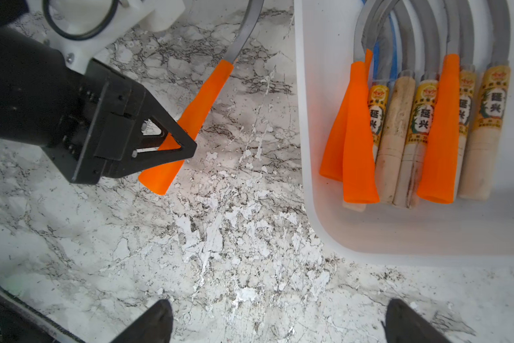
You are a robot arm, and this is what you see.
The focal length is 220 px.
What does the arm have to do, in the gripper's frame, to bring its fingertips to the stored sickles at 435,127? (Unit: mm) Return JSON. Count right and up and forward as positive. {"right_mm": 158, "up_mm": 39, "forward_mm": 158}
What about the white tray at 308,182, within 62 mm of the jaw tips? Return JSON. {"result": false}
